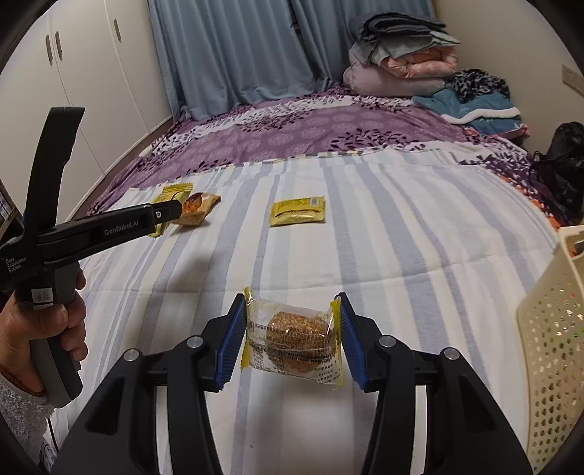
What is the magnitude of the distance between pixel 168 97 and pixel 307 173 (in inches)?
51.98

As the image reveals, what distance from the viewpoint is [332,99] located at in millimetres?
1020

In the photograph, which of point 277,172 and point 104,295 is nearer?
point 104,295

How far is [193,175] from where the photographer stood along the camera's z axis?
0.65m

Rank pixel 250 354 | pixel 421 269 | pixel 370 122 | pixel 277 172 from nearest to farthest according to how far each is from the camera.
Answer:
pixel 250 354 < pixel 421 269 < pixel 277 172 < pixel 370 122

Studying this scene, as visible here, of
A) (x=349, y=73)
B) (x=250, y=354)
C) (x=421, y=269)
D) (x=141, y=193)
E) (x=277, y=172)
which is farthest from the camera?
(x=349, y=73)

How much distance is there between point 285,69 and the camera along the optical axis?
1.07m

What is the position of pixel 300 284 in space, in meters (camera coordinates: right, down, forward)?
(0.009, 0.046, 0.232)

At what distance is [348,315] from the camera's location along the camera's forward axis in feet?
0.33

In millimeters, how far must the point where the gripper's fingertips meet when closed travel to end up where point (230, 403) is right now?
124

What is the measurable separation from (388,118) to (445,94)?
0.46 m

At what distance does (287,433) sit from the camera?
13.0 cm

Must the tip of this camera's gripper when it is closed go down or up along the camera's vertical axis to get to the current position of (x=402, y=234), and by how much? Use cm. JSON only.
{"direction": "up", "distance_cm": 4.4}

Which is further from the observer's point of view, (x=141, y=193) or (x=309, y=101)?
(x=309, y=101)

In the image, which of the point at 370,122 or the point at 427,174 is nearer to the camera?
the point at 427,174

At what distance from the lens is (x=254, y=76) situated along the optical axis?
1.12 metres

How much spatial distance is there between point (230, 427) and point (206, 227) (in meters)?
0.29

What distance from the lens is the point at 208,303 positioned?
0.24 metres

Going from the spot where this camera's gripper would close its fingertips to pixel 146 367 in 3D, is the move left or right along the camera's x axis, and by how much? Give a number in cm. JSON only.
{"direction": "left", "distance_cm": 5.6}

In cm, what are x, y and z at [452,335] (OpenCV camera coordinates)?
(14.7, 8.7, 15.4)

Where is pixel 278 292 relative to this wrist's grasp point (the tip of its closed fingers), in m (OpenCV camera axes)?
(-0.015, 0.018, 0.101)

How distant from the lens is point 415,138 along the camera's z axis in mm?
622

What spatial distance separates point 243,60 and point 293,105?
0.51 metres

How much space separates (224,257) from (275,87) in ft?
4.33

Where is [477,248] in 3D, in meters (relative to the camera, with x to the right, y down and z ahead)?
(0.226, 0.009, 0.204)

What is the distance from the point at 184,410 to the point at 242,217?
31.1cm

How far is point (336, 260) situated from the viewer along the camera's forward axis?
0.804 ft
